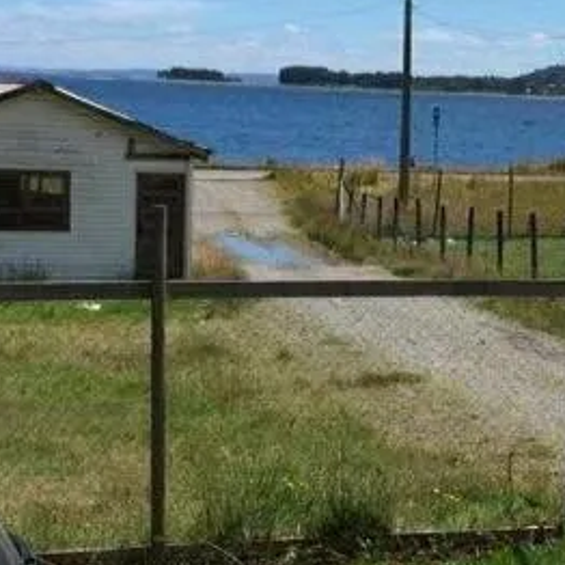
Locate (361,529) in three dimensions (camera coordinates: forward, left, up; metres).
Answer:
(8.04, -0.44, -1.36)

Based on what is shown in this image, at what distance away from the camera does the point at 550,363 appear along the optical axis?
16.7m

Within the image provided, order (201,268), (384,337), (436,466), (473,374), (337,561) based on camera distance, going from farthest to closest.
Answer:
(201,268), (384,337), (473,374), (436,466), (337,561)

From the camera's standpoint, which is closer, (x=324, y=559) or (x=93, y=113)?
(x=324, y=559)

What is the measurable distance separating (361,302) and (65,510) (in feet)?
44.5

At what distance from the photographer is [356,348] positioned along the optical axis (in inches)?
671

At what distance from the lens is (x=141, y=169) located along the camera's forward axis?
2941 cm

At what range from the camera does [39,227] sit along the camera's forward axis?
1151 inches

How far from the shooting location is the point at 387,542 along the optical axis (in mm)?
7987

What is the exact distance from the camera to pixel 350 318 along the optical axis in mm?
20142

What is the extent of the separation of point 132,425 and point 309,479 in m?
3.41

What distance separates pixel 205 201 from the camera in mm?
48531

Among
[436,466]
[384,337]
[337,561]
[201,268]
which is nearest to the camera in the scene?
[337,561]

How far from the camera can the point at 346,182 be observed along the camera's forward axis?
2087 inches

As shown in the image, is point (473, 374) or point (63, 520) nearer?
point (63, 520)

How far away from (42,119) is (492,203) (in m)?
21.7

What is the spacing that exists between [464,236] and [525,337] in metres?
17.0

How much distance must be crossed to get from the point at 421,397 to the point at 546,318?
6850 millimetres

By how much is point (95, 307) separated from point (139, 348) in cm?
687

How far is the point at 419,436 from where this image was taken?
37.4ft

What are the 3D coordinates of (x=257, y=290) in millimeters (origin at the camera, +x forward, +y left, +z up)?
(8267, 139, -43)

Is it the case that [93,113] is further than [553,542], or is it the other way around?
[93,113]

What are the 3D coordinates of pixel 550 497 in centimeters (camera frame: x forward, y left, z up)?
(914, -170, -136)
